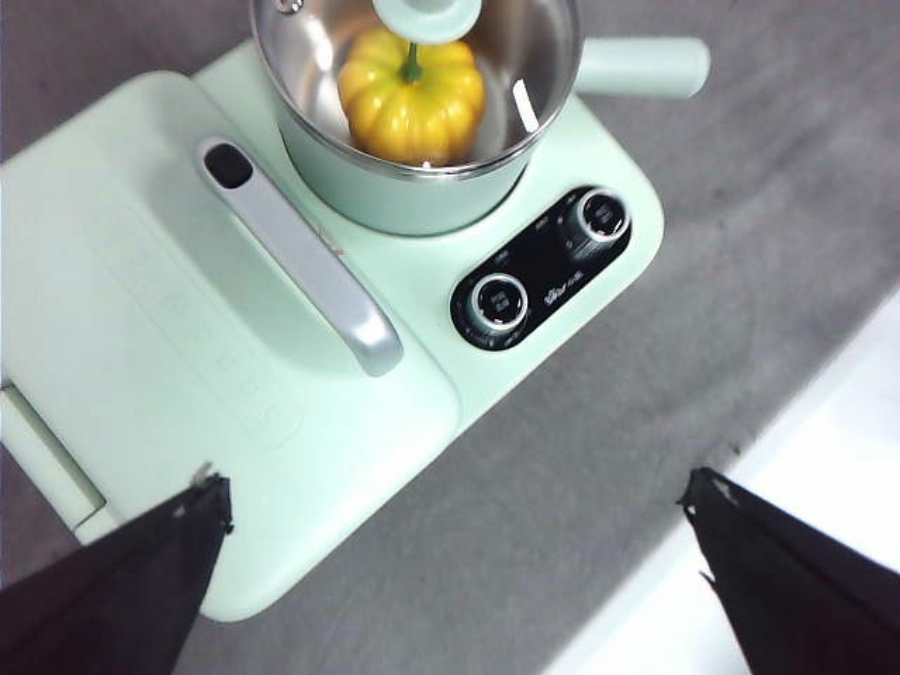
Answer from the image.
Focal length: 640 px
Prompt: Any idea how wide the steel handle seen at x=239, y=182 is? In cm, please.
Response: approximately 2.2 cm

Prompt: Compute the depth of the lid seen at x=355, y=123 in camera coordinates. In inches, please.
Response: approximately 13.3 in

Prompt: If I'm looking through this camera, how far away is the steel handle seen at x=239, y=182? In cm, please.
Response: approximately 29.8 cm

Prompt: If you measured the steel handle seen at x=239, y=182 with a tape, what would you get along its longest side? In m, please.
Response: approximately 0.138 m

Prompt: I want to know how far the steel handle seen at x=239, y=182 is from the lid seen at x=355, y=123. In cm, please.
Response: approximately 7.4 cm

